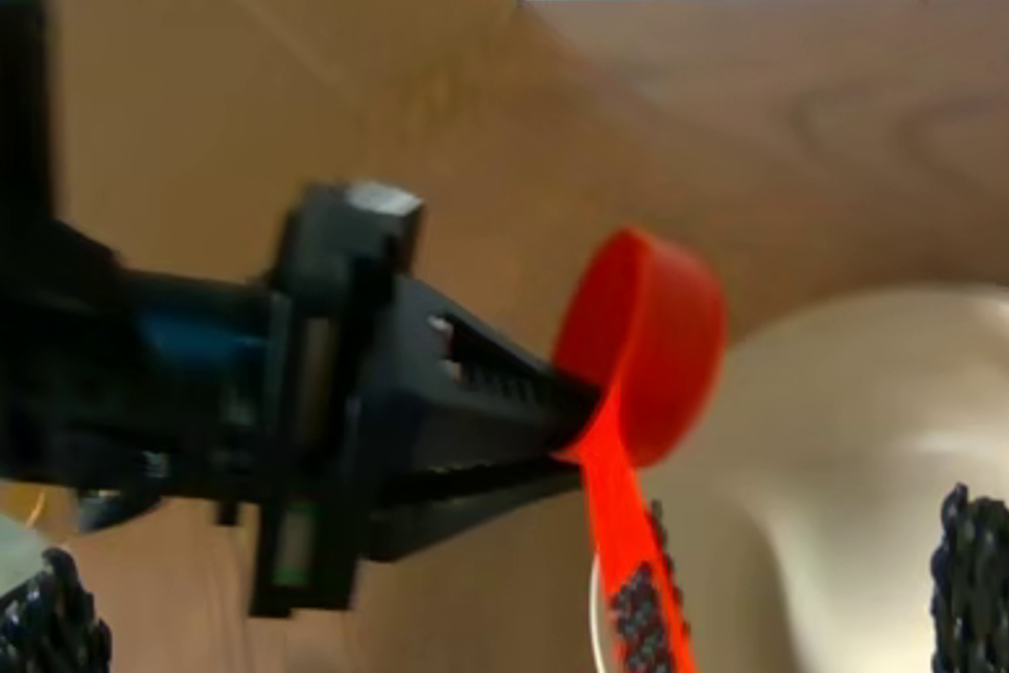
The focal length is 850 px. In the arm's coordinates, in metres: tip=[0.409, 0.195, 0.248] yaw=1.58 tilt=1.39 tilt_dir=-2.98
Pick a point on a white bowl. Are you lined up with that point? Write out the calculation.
White bowl: at (921, 389)
Going straight down, the gripper lands: below the picture
Offset right in the picture ≈ 0.046 m
Offset up in the picture ≈ 0.149 m
Picture right, in the arm's axes = (cos(yaw), sin(yaw)) = (cos(1.58), sin(1.58)) = (-0.009, 1.000)
Picture up, in the arm's axes = (-sin(yaw), cos(yaw)) = (-1.000, -0.009)
Move = offset right · picture right + offset up · picture up = 0.046 · (-0.009, 1.000) + 0.149 · (-1.000, -0.009) = (-0.149, 0.045) m
New position = tip + move = (0.409, 0.195) + (-0.149, 0.045) = (0.260, 0.240) m
Distance to move = √((-0.149)² + 0.045²) = 0.156 m
Lined up (within 0.02 m)? 0.156 ≥ 0.02, so no
